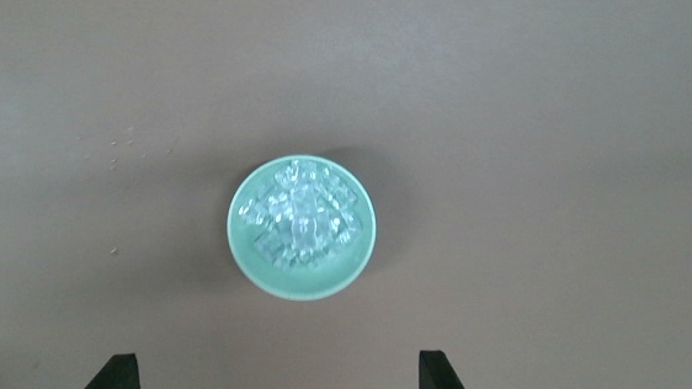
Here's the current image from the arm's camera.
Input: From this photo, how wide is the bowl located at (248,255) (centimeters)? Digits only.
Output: 13.6
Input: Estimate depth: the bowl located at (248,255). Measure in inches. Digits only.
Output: 17.9
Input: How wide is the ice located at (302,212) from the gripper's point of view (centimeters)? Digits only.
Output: 10.7
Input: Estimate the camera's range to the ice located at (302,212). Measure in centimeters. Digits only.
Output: 45.6
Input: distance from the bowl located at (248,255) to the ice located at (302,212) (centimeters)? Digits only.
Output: 6.6
